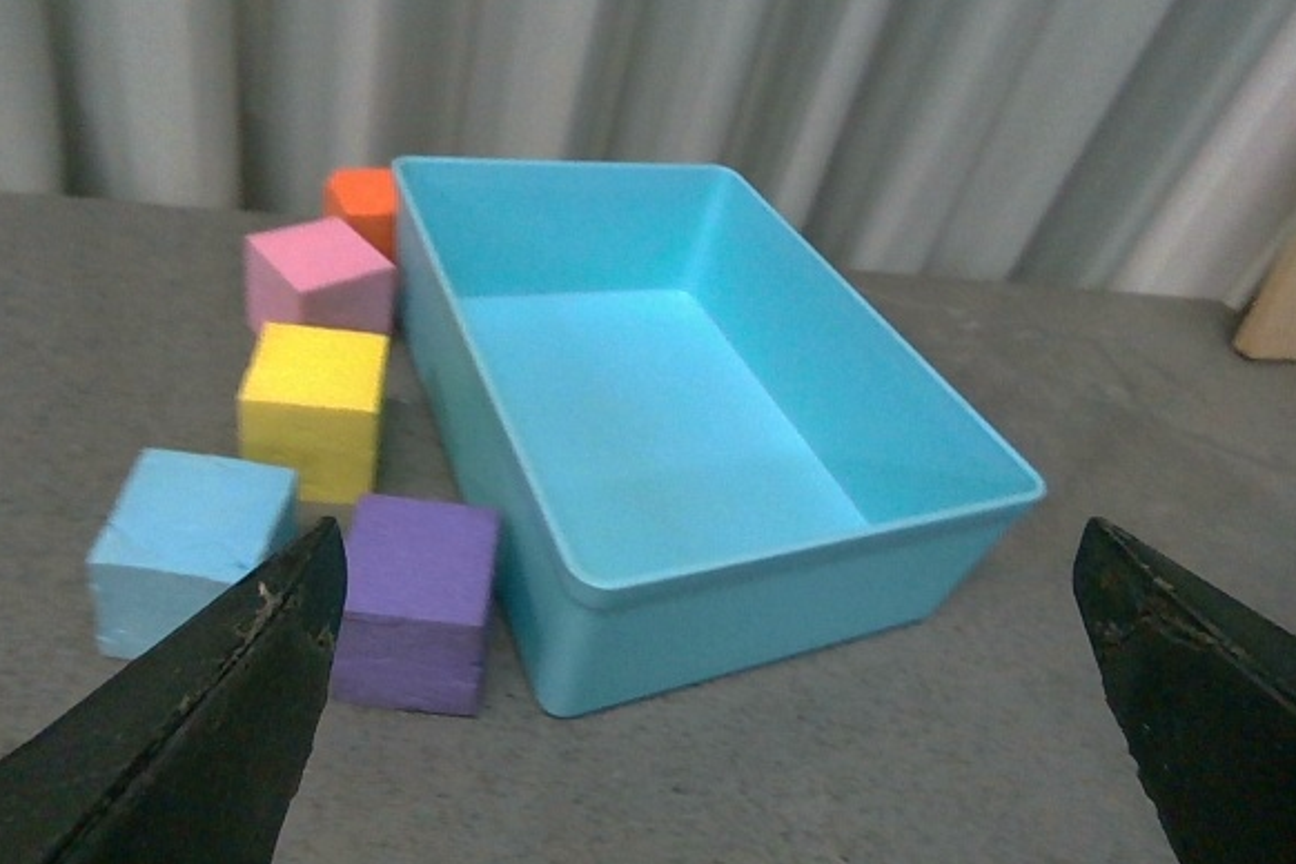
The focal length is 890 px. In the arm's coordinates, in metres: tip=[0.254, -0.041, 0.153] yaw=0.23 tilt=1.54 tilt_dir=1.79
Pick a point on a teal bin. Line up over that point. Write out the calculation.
Teal bin: pixel (798, 588)
Spot straight below the gripper: below the picture
Error right in the picture ~ 0.104 m
Error up in the picture ~ 0.180 m
Picture right, in the arm's axes = (cos(yaw), sin(yaw)) = (cos(0.23), sin(0.23)) = (0.974, 0.228)
Picture up, in the arm's axes = (-sin(yaw), cos(yaw)) = (-0.228, 0.974)
Move = error right * picture right + error up * picture up = 0.104 * (0.974, 0.228) + 0.180 * (-0.228, 0.974) = (0.060, 0.199) m
New position = tip + move = (0.254, -0.041) + (0.060, 0.199) = (0.314, 0.158) m
Length of the move = sqrt(0.060**2 + 0.199**2) = 0.208 m
Lined up before the move (within 0.02 m)? 0.208 >= 0.02, so no
